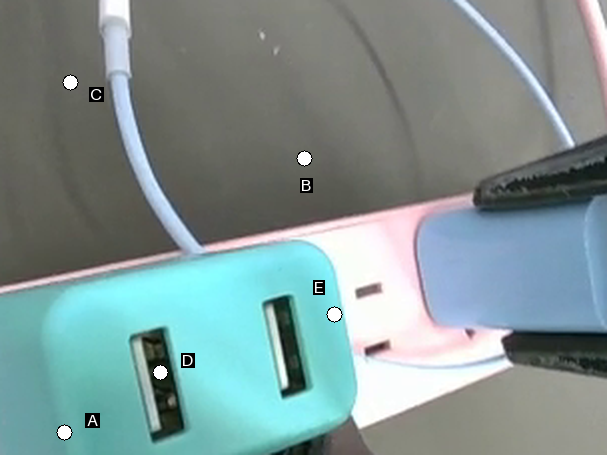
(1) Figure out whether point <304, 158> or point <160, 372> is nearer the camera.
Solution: point <160, 372>
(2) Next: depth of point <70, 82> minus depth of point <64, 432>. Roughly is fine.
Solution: about 8 cm
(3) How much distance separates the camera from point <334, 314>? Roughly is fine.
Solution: about 10 cm
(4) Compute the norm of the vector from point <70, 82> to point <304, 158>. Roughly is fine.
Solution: about 7 cm
